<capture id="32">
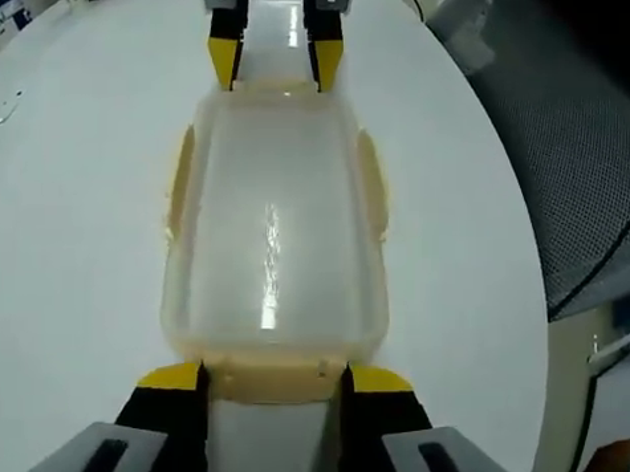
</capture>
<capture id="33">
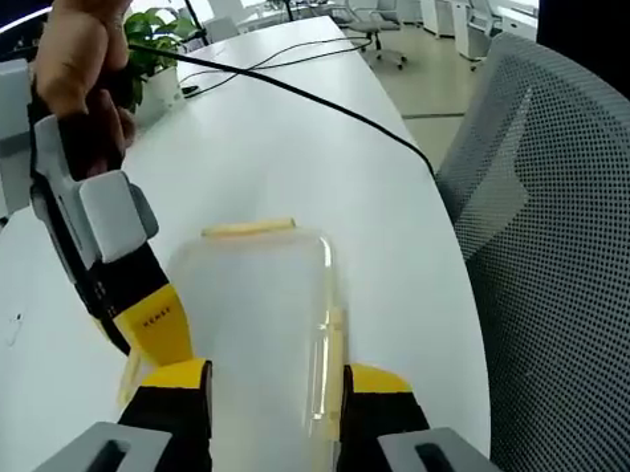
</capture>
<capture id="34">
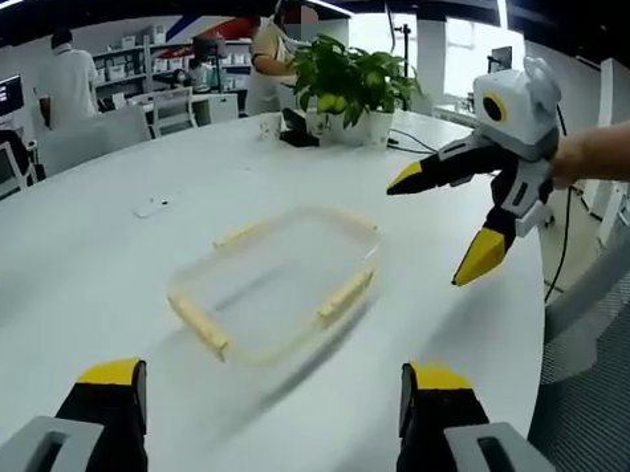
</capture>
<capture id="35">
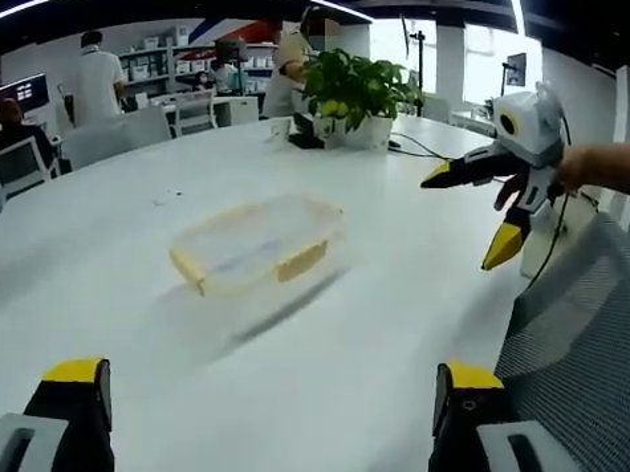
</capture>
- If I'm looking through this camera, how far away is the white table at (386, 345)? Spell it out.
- two hundred fifty millimetres
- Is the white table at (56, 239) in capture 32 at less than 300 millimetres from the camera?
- yes
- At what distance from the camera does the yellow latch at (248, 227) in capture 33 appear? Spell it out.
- two hundred sixty-nine millimetres
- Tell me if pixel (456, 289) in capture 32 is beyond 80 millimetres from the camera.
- yes
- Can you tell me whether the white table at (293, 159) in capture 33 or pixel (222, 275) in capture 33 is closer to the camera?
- pixel (222, 275) in capture 33
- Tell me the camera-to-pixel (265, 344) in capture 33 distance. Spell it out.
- one hundred ninety-five millimetres
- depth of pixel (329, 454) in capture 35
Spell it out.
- one hundred fifty-nine millimetres
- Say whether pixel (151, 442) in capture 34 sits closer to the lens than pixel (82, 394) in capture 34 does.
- no
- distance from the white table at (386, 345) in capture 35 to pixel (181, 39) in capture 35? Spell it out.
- six thousand eight hundred seventy millimetres
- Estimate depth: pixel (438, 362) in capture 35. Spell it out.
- two hundred thirty-one millimetres
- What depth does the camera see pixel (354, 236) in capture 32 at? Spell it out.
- one hundred fifty-one millimetres
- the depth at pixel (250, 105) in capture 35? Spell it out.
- three thousand three hundred thirty-seven millimetres
